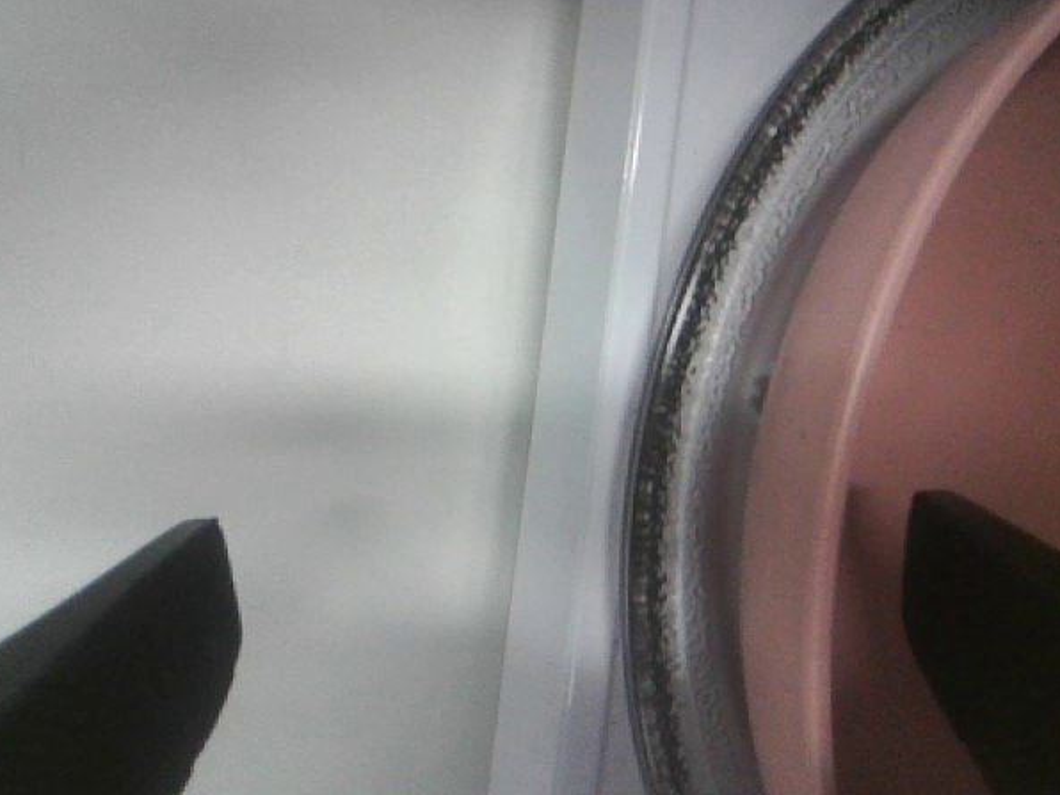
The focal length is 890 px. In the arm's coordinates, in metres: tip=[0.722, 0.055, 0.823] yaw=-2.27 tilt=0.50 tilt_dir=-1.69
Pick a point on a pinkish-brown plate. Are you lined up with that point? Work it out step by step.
Pinkish-brown plate: at (984, 297)
Going straight down, the gripper lands at: (417, 465)
Offset right in the image ≈ 0.080 m
Offset up in the image ≈ 0.036 m
Image right, in the arm's axes = (cos(yaw), sin(yaw)) = (cos(-2.27), sin(-2.27)) = (-0.644, -0.765)
Image up, in the arm's axes = (-sin(yaw), cos(yaw)) = (0.765, -0.644)
Move = offset right · image right + offset up · image up = 0.080 · (-0.644, -0.765) + 0.036 · (0.765, -0.644) = (-0.024, -0.084) m
Goal = tip + move = (0.722, 0.055) + (-0.024, -0.084) = (0.698, -0.029) m
Length of the move = √((-0.024)² + (-0.084)²) = 0.087 m
Lined up (within 0.02 m)? 0.087 ≥ 0.02, so no
